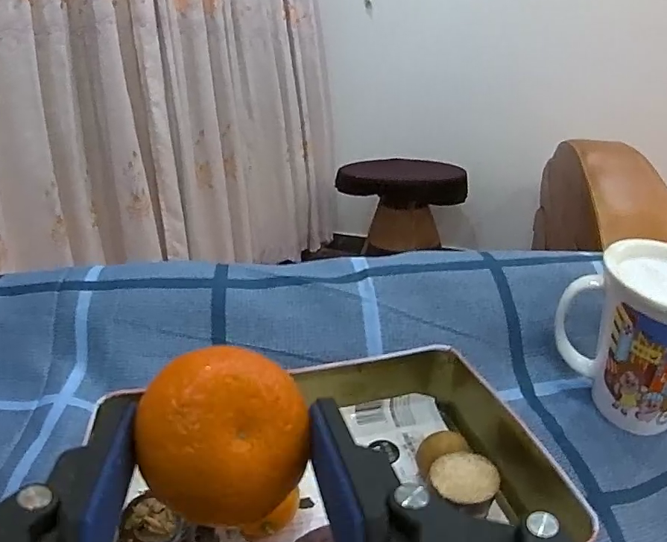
Question: Which one is less deep in the scene, pixel (501, 66) or pixel (45, 5)? Answer in a sentence.
Answer: Pixel (45, 5) is closest.

Question: Depth of pixel (96, 183) from the viewer, in meters? Answer in a sentence.
Answer: Pixel (96, 183) sits about 1.25 m away.

Question: Please determine how far apart pixel (501, 66) and pixel (296, 34) are. In meters, please. Answer in a sentence.
Answer: They're about 1.06 m apart.

